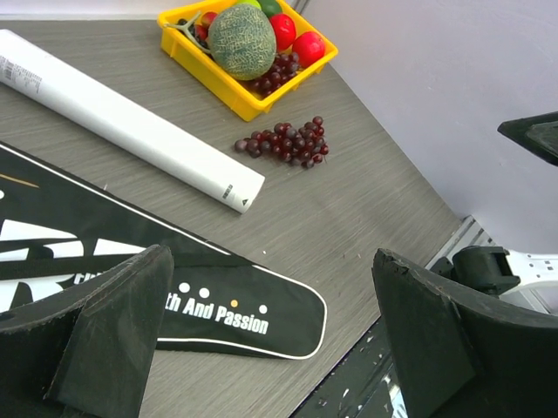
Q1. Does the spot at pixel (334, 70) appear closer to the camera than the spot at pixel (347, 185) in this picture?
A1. nope

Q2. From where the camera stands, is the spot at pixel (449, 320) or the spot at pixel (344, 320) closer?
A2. the spot at pixel (449, 320)

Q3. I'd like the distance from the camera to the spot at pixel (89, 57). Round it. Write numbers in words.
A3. fifty-five centimetres

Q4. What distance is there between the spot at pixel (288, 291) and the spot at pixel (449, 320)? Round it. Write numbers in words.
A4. thirty-eight centimetres

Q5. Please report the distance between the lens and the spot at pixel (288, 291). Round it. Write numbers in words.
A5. forty-six centimetres

